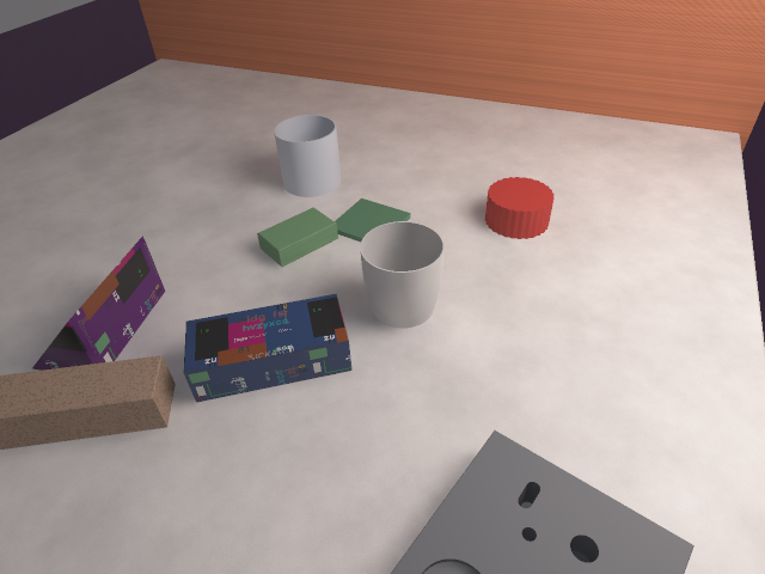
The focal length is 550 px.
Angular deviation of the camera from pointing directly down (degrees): 49
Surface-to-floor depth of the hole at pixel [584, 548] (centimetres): 1.9
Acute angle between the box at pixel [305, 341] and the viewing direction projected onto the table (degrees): 79
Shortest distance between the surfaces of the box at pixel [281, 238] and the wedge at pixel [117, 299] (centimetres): 9.2
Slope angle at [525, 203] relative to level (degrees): 0
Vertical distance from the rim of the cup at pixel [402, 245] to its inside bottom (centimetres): 6.0
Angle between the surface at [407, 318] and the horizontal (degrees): 80
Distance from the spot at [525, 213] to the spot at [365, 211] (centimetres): 15.5
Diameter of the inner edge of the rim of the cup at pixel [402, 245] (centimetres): 6.0
